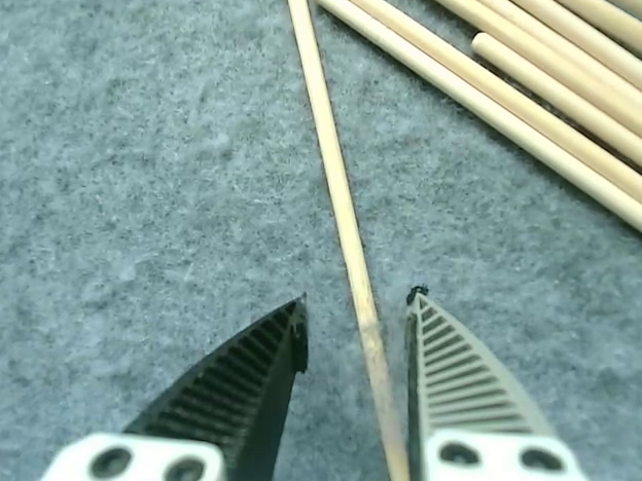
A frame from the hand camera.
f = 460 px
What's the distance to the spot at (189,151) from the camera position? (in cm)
It's about 14.7 centimetres away.
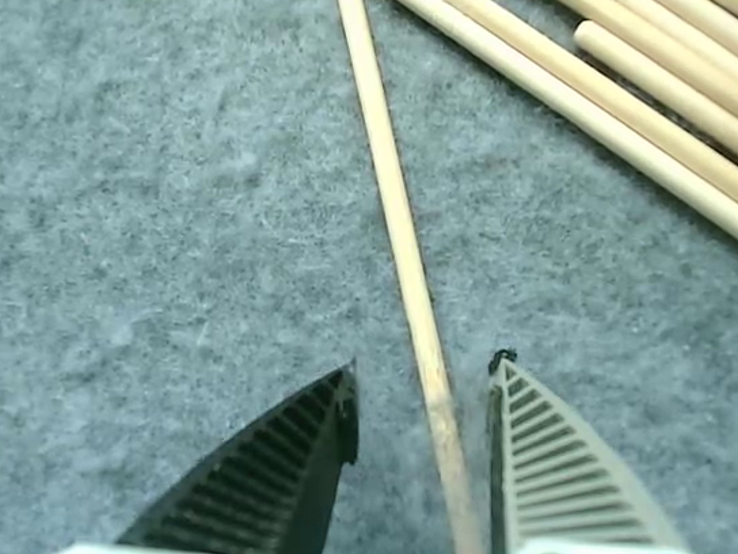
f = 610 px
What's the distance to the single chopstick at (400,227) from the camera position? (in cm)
It's about 13.8 centimetres away.
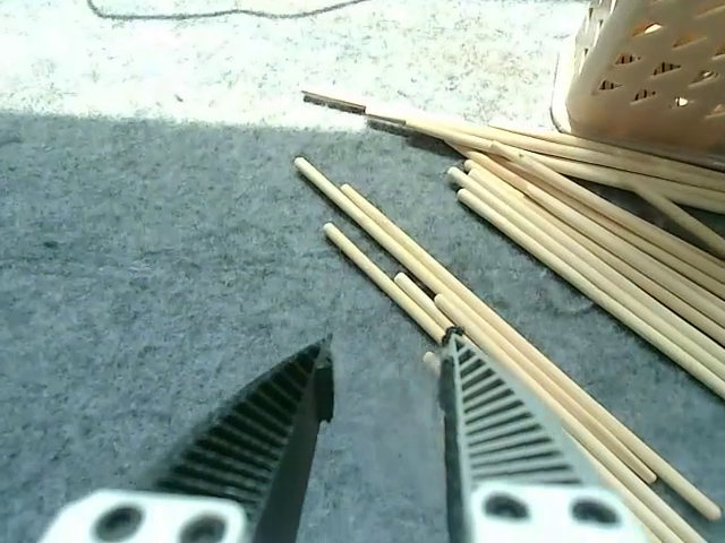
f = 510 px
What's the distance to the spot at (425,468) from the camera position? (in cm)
It's about 19.3 centimetres away.
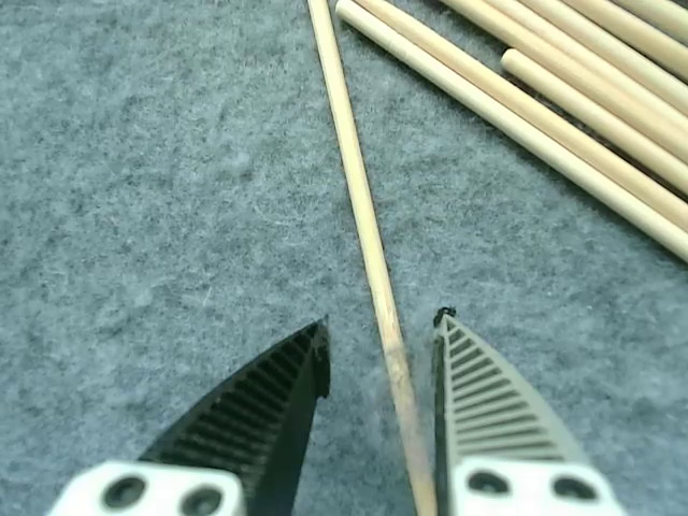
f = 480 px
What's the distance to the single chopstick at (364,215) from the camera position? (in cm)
It's about 13.6 centimetres away.
